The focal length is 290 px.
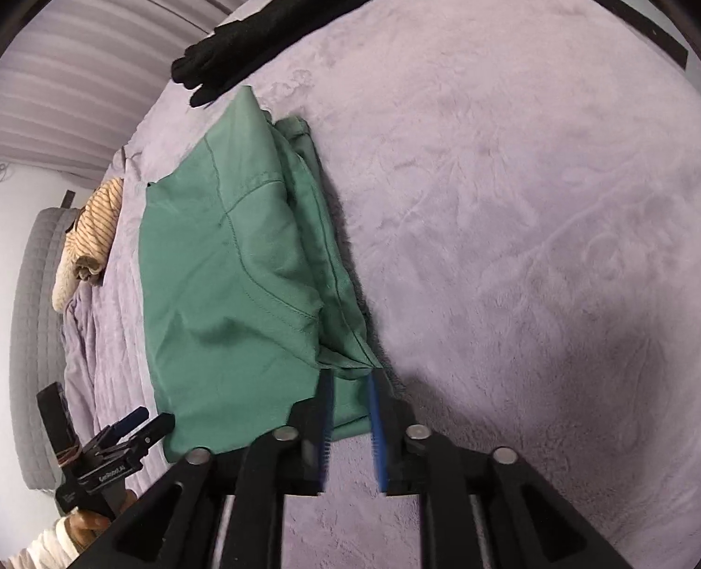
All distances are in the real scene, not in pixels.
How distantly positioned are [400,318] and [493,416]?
65mm

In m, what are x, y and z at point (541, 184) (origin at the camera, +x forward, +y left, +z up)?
(0.102, -0.085, 0.046)

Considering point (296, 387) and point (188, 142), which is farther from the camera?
point (188, 142)

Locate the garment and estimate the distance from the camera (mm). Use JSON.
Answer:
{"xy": [235, 277], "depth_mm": 177}

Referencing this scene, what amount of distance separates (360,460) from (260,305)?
103mm

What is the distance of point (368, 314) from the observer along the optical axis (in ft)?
0.502

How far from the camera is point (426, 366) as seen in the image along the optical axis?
12.7 cm

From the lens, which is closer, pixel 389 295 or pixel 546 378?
pixel 546 378

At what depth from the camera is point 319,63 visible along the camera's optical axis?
8.72 inches

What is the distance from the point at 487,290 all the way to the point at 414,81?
14.4 cm

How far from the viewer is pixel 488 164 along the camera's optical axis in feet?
0.392

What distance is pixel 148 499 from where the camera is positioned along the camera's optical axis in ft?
0.132

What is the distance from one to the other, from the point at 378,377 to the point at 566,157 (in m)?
0.132

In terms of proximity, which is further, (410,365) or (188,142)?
(188,142)

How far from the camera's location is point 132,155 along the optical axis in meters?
0.730

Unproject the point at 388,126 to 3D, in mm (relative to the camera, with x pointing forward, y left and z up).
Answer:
(162, -24, 100)

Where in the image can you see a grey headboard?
(33, 337)

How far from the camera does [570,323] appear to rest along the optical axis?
3.52 inches

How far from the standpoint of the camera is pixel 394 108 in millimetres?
160
